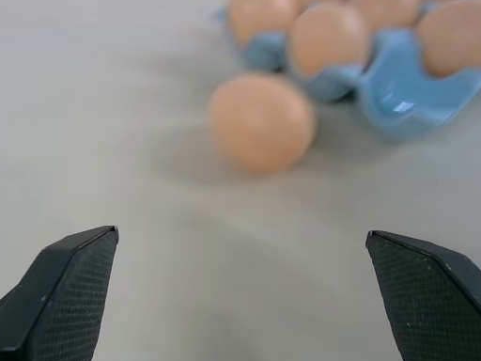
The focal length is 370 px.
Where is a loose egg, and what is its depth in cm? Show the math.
Pixel: (262, 119)
Edges: (262, 73), (262, 173)
Span in pixels = 173 − 73 = 100 px
Physical span ≈ 4.2 cm
Depth = focal length × physical span ÷ span in pixels = 370 × 4.2 ÷ 100 = 15.5 cm
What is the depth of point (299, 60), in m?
0.175
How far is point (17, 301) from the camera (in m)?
0.063
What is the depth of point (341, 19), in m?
0.166
